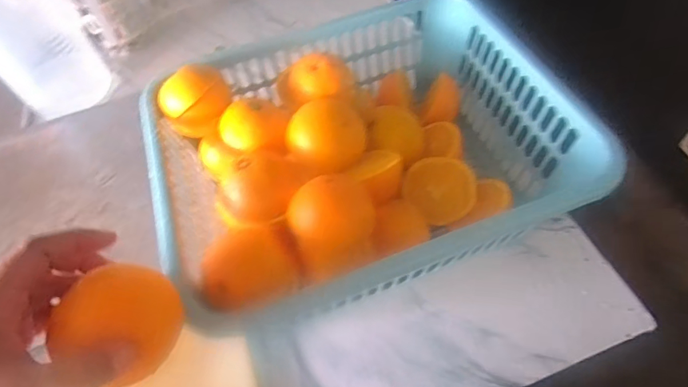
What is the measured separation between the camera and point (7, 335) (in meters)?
0.23

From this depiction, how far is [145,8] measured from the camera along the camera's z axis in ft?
2.45

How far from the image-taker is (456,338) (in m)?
0.40

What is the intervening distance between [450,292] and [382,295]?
0.07 m

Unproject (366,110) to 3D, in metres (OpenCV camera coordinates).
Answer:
(0.024, -0.087, 0.452)

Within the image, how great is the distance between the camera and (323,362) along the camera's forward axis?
395mm

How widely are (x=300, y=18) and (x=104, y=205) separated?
17.51 inches

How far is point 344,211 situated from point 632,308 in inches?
11.81

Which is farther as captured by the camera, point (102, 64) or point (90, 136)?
point (102, 64)

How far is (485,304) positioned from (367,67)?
31.3 cm

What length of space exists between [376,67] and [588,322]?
0.37 metres

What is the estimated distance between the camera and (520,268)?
0.44 m

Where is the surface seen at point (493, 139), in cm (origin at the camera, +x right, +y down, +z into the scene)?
(17.5, -6.4, 50.0)

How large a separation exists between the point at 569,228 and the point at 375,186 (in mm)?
231

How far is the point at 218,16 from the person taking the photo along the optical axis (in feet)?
2.50

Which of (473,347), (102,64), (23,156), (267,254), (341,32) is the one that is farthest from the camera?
(102,64)

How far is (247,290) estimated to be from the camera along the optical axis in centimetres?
32.8

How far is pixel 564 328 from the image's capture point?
39.7 cm

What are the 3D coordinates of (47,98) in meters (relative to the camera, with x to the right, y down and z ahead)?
(-0.438, -0.141, 0.637)

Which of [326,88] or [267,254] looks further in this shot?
[326,88]

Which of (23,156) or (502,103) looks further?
(23,156)

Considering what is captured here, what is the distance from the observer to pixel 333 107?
0.39m

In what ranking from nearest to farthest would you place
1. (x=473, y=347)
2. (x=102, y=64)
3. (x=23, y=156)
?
(x=473, y=347) < (x=23, y=156) < (x=102, y=64)
